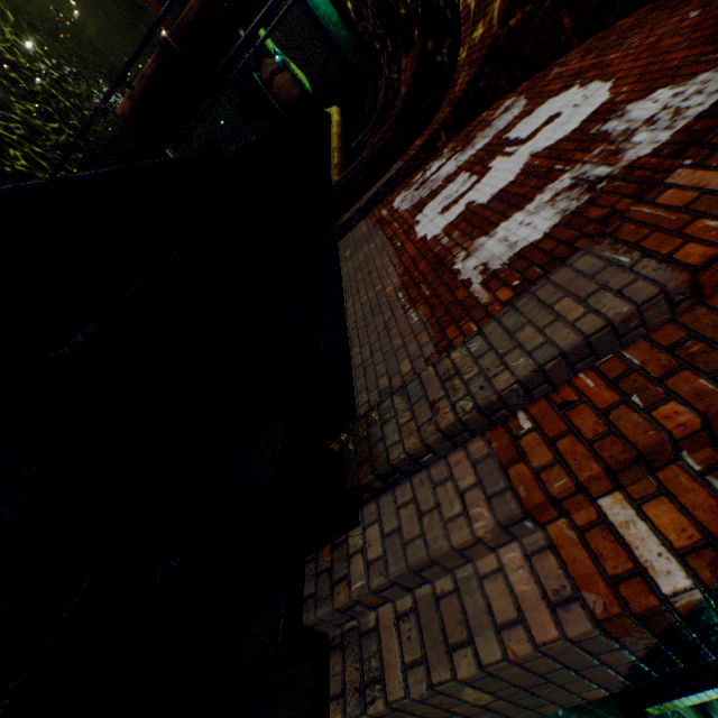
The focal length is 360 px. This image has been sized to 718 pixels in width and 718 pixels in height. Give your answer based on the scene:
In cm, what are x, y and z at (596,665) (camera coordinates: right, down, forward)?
(77, 100, 117)

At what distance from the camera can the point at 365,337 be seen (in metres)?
3.01

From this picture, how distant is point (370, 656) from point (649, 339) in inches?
60.4

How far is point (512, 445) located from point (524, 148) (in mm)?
3092

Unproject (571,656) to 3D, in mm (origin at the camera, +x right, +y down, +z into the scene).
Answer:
(656, 920, 1108)

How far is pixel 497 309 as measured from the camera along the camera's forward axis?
206 cm

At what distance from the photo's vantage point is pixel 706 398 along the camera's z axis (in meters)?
1.02

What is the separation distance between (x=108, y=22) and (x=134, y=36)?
1.13 metres

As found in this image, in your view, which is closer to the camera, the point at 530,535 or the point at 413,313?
the point at 530,535

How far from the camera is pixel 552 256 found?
2033mm

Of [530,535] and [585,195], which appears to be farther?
[585,195]

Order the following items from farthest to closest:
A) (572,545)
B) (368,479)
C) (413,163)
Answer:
(413,163) > (368,479) > (572,545)

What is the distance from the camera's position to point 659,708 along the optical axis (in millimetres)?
4191

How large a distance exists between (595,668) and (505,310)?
1354 millimetres

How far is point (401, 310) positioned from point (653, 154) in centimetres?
174

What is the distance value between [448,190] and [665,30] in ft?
6.47

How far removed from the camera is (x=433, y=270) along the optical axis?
2.93 meters

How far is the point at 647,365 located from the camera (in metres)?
1.19

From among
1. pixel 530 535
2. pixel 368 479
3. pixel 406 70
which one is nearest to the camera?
pixel 530 535

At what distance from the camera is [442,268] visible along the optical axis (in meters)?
2.85

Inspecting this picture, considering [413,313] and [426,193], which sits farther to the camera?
[426,193]

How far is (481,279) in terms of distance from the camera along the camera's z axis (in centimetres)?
237

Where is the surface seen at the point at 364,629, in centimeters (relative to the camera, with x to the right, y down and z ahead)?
(2, 109, 144)
